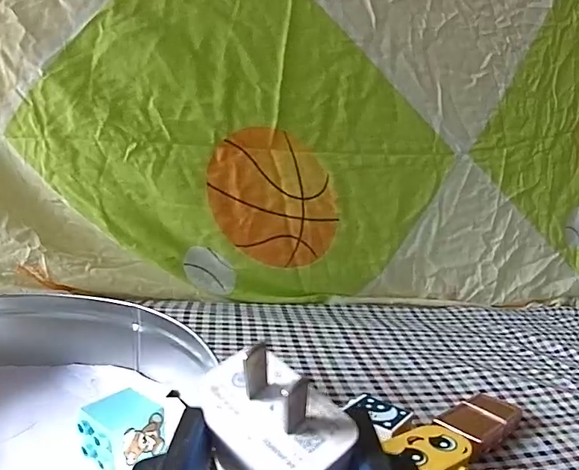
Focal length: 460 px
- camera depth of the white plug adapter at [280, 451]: 0.09 m
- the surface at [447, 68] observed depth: 0.53 m
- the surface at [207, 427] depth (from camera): 0.10 m
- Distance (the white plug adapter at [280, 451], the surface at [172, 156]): 0.43 m
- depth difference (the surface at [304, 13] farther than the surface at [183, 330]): 0.21 m
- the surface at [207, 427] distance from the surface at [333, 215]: 0.44 m
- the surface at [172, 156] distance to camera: 0.48 m
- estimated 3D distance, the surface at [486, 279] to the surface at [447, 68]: 0.29 m
